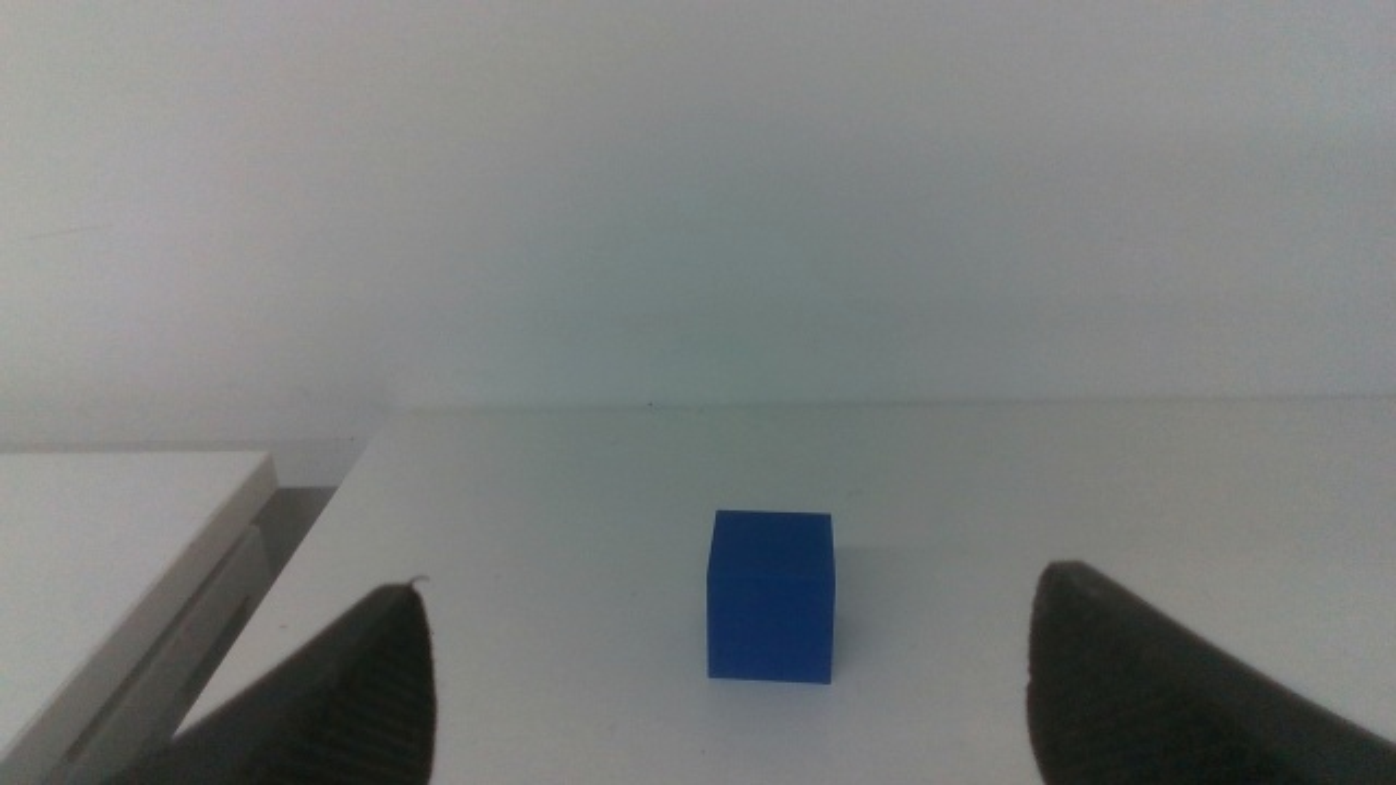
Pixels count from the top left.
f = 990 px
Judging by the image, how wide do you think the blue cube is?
1.9 inches
